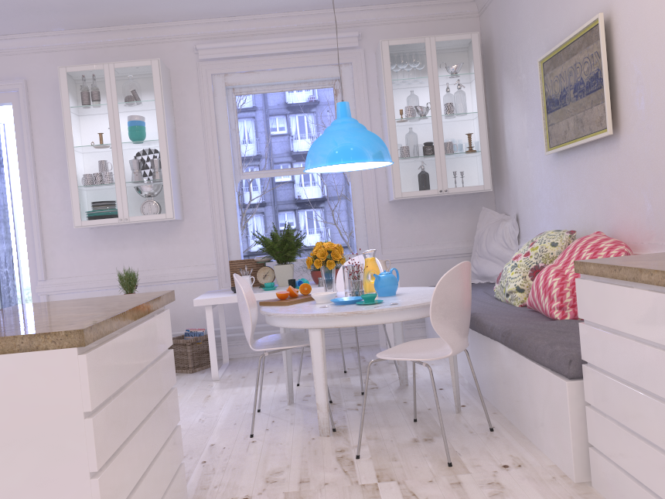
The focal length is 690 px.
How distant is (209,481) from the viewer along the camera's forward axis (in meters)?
2.97

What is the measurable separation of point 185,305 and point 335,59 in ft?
8.27

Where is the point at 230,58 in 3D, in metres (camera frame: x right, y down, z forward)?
(-0.89, -1.66, 5.96)

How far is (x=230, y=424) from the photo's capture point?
12.6 feet

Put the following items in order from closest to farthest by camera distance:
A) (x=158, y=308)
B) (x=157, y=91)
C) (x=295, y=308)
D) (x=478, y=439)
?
(x=158, y=308), (x=478, y=439), (x=295, y=308), (x=157, y=91)

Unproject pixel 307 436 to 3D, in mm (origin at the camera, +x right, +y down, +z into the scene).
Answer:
(-128, 951, 3489)

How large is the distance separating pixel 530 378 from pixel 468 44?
344 cm

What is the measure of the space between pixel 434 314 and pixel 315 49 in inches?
142

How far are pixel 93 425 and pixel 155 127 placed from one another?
4.15 metres

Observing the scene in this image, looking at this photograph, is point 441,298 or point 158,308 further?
point 441,298

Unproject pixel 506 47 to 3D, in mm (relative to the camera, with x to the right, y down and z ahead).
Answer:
(1357, -1571, 5333)

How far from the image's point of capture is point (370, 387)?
4.44 metres

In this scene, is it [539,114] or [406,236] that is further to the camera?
[406,236]

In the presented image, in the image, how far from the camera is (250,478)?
296 centimetres

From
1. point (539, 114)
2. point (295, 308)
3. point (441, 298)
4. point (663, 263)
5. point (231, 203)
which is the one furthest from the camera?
point (231, 203)

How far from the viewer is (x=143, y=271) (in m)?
5.98

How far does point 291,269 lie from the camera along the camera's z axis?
17.8 feet

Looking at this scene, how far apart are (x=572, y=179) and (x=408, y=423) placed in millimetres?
1871

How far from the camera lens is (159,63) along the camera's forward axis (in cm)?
556

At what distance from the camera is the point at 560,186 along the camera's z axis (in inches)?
176

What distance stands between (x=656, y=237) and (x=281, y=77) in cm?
368

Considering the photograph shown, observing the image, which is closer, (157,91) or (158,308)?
(158,308)

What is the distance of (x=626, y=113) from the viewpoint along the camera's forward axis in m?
3.48
